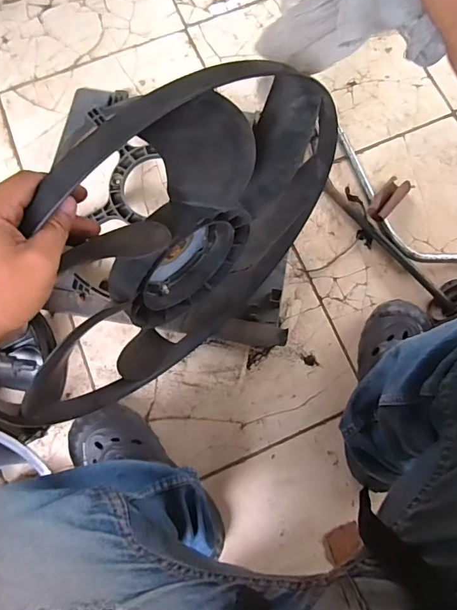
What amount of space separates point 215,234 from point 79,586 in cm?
37.6

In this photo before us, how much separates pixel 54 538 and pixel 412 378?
0.36 meters

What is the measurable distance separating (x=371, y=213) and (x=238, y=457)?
46.1 centimetres

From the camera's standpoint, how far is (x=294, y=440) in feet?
2.38

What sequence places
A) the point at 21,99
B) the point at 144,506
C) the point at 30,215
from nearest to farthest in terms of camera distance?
the point at 30,215 → the point at 144,506 → the point at 21,99

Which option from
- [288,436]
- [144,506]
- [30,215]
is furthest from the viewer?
[288,436]

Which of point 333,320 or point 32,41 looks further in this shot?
point 32,41

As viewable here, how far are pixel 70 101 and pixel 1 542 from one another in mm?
773

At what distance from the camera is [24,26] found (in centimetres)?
84.5

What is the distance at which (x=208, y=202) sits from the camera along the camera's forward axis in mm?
449

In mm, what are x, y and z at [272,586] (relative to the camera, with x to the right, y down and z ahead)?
(36, 224, 382)

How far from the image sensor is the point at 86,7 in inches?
33.58

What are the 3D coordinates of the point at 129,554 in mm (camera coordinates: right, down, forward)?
(-72, 179, 345)

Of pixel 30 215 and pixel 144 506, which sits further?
pixel 144 506

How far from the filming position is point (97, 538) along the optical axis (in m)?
0.33

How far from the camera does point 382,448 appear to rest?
59.5 centimetres

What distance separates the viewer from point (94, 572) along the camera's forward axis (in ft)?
1.03

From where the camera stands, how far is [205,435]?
0.74 m

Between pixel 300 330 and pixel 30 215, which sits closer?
pixel 30 215

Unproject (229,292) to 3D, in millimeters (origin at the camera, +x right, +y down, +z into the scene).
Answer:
(2, -22, 700)

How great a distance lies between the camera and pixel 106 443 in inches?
26.77

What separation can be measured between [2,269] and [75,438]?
19.13 inches

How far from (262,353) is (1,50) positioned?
782 millimetres
